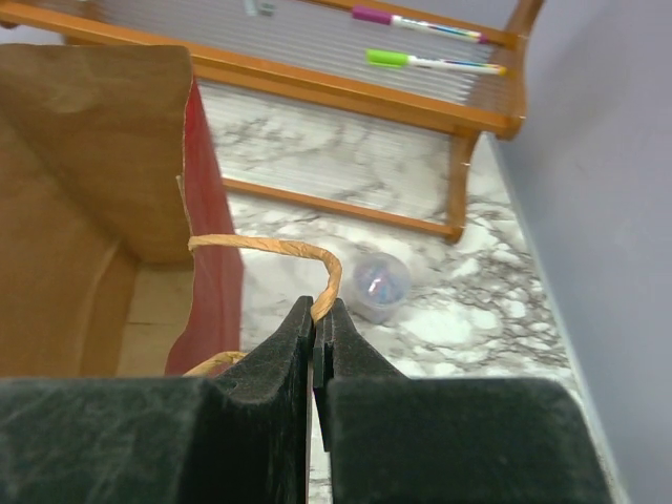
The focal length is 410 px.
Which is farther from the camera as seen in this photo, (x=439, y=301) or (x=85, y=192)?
(x=439, y=301)

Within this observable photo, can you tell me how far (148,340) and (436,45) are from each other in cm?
41.0

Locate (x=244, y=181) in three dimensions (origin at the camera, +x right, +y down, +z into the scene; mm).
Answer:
(-113, -88, 499)

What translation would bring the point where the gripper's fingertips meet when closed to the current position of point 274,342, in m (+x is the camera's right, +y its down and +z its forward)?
(-0.008, 0.003, -0.050)

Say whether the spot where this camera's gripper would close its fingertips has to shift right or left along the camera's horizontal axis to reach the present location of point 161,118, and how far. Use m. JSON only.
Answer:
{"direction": "left", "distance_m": 0.096}

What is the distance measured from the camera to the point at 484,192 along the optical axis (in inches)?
21.28

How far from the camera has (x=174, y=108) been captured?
0.233 metres

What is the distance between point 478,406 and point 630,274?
0.480 metres

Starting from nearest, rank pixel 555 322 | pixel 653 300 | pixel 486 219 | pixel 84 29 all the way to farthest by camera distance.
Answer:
pixel 84 29
pixel 653 300
pixel 555 322
pixel 486 219

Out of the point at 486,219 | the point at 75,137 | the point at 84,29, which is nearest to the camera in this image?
the point at 75,137

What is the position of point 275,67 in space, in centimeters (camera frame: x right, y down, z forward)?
(-5.6, -16.8, 37.1)

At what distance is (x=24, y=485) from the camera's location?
2.9cm

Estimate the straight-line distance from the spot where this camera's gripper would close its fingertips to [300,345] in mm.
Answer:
52

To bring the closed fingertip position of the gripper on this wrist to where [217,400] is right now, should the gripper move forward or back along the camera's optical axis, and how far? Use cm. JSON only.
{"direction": "back", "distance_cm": 11.6}

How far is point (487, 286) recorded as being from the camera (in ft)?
1.569

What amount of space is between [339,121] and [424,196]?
0.157 metres

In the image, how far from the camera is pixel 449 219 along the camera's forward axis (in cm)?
49.3

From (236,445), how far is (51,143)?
289 mm

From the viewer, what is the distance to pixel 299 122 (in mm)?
551

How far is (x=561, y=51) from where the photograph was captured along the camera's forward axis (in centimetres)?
49.2

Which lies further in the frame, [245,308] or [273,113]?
[273,113]

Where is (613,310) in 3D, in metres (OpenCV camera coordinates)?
(0.296, 0.060, 0.439)

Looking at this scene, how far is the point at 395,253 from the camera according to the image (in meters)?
0.482

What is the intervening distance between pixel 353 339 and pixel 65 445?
0.242ft

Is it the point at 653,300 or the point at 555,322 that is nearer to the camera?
the point at 653,300

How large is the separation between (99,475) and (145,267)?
436 mm

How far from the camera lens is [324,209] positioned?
1.596 feet
